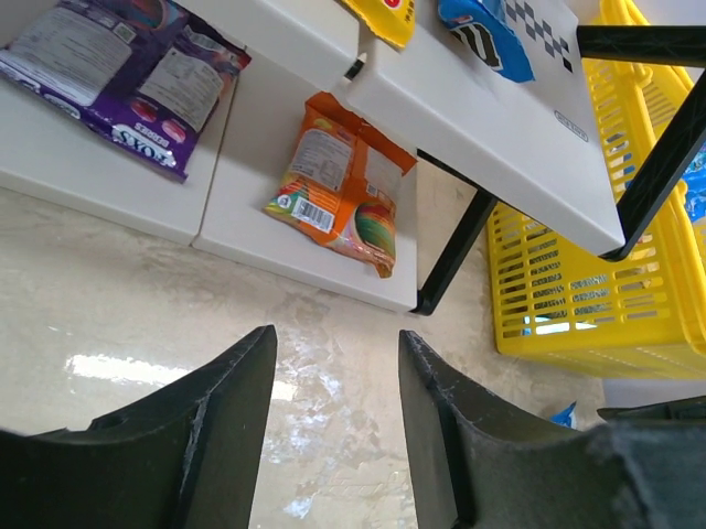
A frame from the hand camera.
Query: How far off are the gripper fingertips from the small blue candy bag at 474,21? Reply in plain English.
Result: Roughly 17.6 centimeters.
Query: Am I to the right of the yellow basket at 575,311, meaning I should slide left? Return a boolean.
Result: false
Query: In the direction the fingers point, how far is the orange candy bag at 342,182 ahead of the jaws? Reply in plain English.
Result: 23.5 centimeters forward.
